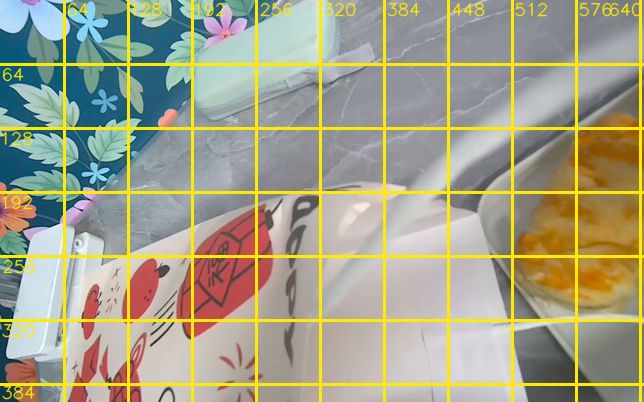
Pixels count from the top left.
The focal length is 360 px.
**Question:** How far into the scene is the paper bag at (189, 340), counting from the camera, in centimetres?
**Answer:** 13.3 cm

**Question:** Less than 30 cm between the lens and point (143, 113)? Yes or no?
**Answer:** no

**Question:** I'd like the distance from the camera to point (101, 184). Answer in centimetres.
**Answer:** 50.1 cm

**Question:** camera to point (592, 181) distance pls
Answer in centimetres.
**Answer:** 21.1 cm

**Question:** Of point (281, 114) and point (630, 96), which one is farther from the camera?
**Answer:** point (281, 114)

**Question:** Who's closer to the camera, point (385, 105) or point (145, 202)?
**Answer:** point (385, 105)

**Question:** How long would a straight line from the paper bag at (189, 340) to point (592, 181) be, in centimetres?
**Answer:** 22.3 cm

